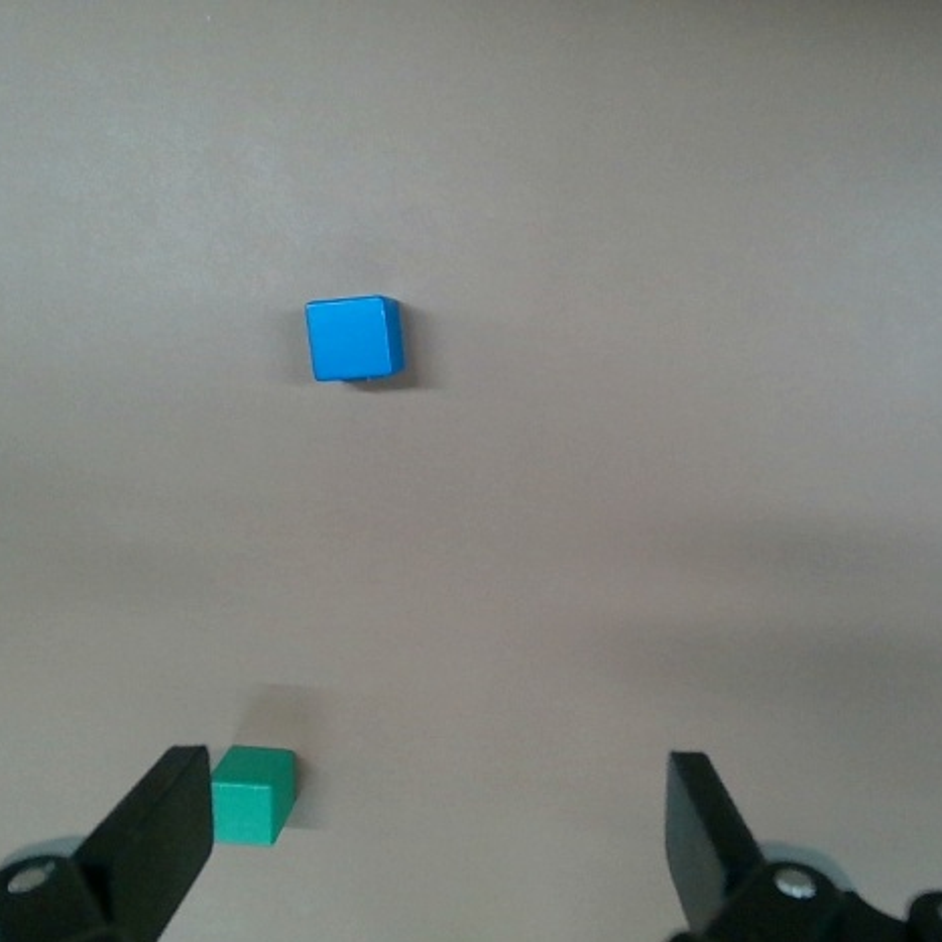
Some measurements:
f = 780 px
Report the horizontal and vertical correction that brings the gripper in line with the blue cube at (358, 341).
Left by 73 millimetres and up by 111 millimetres

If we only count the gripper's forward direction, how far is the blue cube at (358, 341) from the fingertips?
331 millimetres

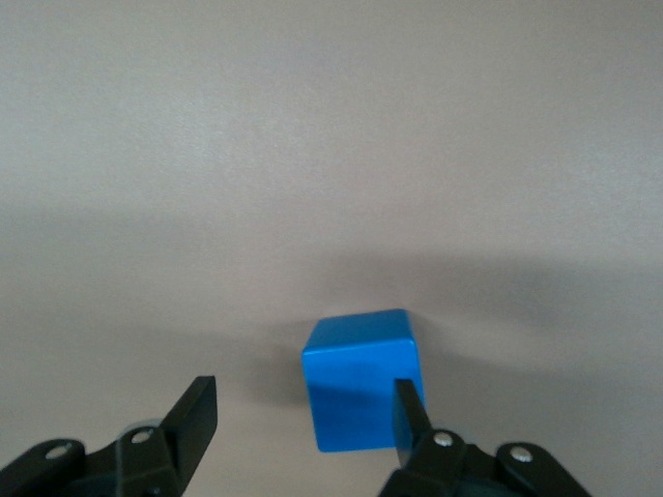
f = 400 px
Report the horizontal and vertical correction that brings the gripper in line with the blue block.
Right by 20 millimetres and up by 16 millimetres

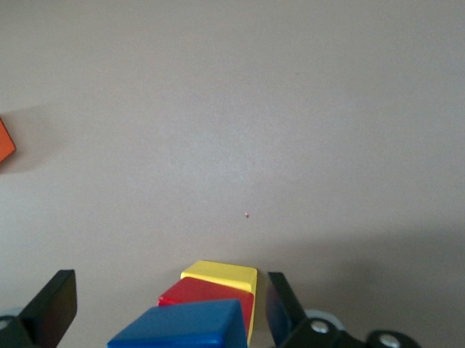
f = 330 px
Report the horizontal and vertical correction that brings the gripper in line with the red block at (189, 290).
Right by 7 millimetres and down by 19 millimetres

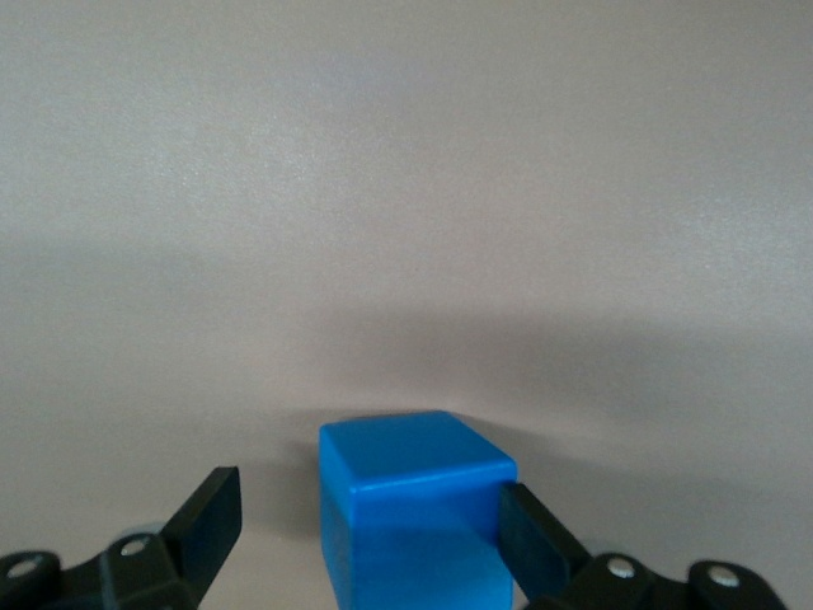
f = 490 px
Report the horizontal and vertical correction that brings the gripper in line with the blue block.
Right by 11 millimetres and up by 16 millimetres

